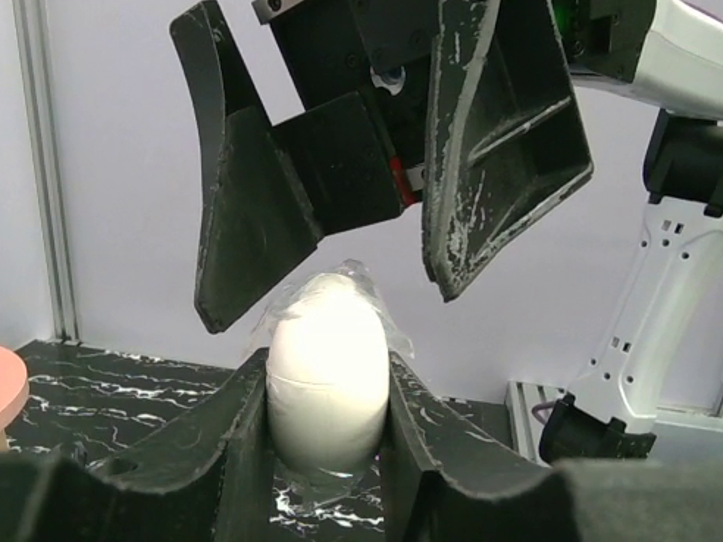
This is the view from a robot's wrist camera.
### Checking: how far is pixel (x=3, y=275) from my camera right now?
about 81.7 cm

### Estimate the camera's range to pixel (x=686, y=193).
about 45.1 cm

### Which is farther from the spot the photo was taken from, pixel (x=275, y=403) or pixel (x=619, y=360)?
pixel (x=619, y=360)

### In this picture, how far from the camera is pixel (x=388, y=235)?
about 82.3 cm

